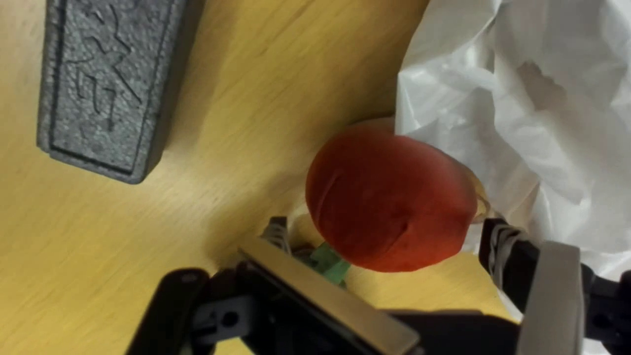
Which of point (229, 333) or point (193, 16) is the shorter distance from the camera?
A. point (229, 333)
B. point (193, 16)
A
Based on this photo, what's the distance between point (193, 16) and point (229, 333)?
A. 127 millimeters
B. 29 millimeters
C. 268 millimeters
D. 61 millimeters
A
Point (234, 272) vs point (108, 114): is the first one nearer the camera?
A. Yes
B. No
A
Looking at this photo, what's the depth of point (198, 83)?
A. 106 millimeters
B. 59 millimeters
C. 189 millimeters
C
Give the 3D distance separating point (234, 272) and point (108, 114).
A. 48 millimeters
B. 104 millimeters
B
how far is it point (142, 223) to point (198, 83)
A. 108 millimeters
B. 155 millimeters
C. 221 millimeters
D. 317 millimeters
A
what depth is point (159, 182) at
A. 60 millimeters
B. 116 millimeters
C. 223 millimeters
C
Distance of point (142, 223) from camera < 180 millimeters?
A. No
B. Yes
A
